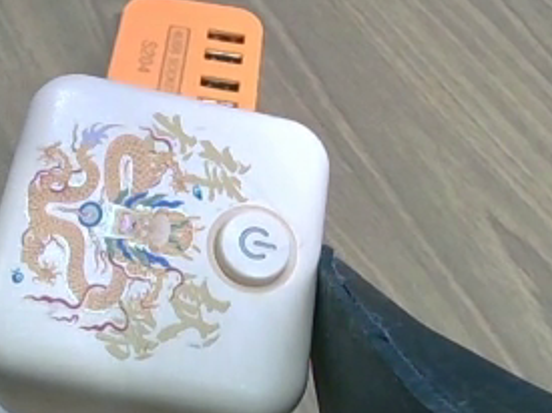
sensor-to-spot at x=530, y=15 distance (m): 0.35
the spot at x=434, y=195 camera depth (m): 0.29
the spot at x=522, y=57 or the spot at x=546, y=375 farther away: spot at x=522, y=57
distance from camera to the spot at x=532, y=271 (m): 0.28
